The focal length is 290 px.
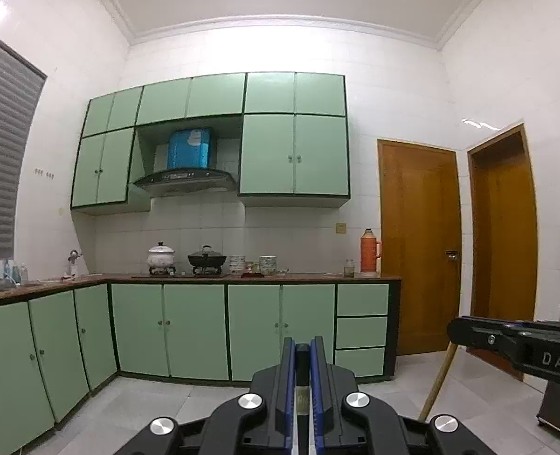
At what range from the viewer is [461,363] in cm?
192.1

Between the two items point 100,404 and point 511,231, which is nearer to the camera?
point 100,404

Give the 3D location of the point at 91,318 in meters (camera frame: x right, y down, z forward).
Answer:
(-1.313, 0.559, 1.582)

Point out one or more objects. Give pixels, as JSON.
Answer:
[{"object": "pale wooden chopstick", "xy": [437, 385]}]

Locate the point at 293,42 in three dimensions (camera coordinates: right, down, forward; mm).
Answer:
(104, -2021, 2619)

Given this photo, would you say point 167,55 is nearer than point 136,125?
No

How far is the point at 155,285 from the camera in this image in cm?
186.1

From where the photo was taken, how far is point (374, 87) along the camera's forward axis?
2559 mm

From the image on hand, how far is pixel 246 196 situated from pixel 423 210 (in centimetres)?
162.5

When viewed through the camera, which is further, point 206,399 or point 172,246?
point 172,246

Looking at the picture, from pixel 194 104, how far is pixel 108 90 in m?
1.326

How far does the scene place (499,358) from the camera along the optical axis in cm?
177.6

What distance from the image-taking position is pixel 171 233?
95.59 inches

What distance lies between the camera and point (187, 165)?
2186 mm

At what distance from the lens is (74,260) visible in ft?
6.361

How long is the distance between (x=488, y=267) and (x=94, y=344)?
11.231ft

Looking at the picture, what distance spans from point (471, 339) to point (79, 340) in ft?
6.555

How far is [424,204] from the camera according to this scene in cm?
245.2
